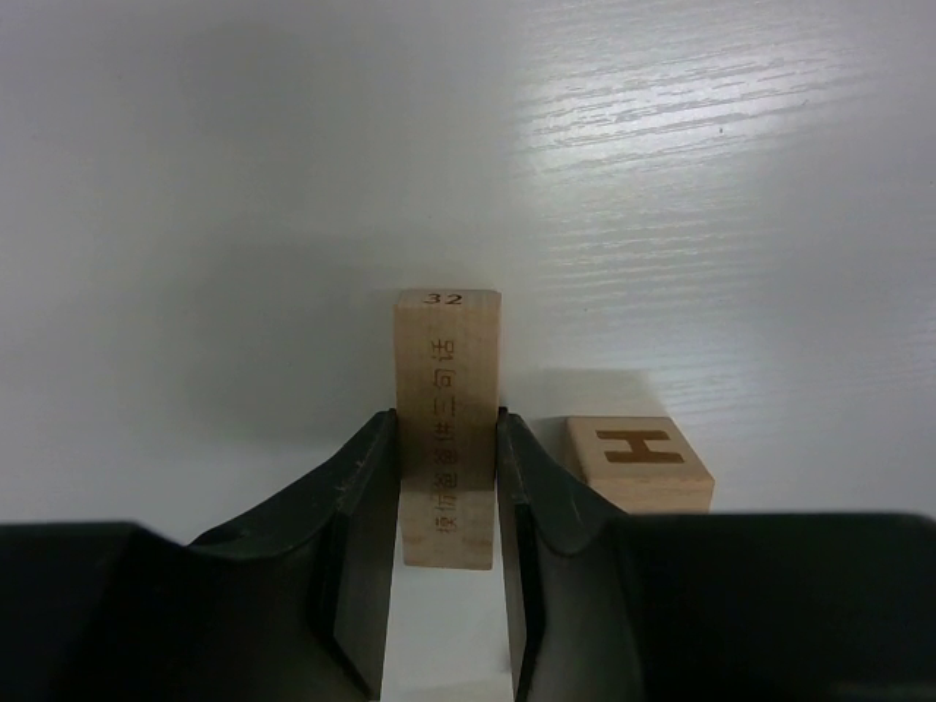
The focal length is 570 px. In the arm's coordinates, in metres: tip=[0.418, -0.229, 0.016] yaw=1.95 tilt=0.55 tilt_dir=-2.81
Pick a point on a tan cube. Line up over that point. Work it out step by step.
Tan cube: pixel (638, 461)
Going straight down, the gripper lands at: (447, 423)
Offset right in the image ≈ 0.045 m
Offset up in the image ≈ -0.003 m
Image right, in the arm's axes = (cos(yaw), sin(yaw)) = (cos(1.95), sin(1.95)) = (-0.370, 0.929)
Image up, in the arm's axes = (-sin(yaw), cos(yaw)) = (-0.929, -0.370)
Move = offset right * image right + offset up * image up = 0.045 * (-0.370, 0.929) + (-0.003) * (-0.929, -0.370) = (-0.014, 0.043) m
Goal = tip + move = (0.418, -0.229) + (-0.014, 0.043) = (0.404, -0.186) m
Distance to move = sqrt((-0.014)^2 + 0.043^2) = 0.045 m
Lined up before the move (within 0.02 m)? 0.045 >= 0.02, so no
